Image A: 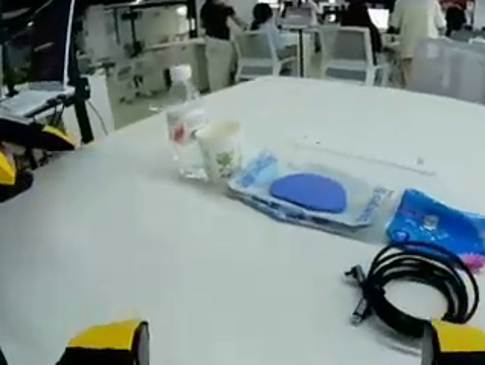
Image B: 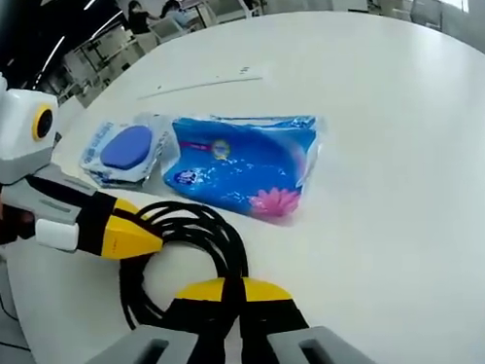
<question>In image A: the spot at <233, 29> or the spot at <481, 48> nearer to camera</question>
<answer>The spot at <481, 48></answer>
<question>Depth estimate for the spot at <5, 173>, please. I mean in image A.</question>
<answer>About 23.3 cm</answer>
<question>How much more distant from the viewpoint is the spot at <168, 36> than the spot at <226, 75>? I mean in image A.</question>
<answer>About 159.5 cm</answer>
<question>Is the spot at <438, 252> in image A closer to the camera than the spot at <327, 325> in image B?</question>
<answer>No</answer>
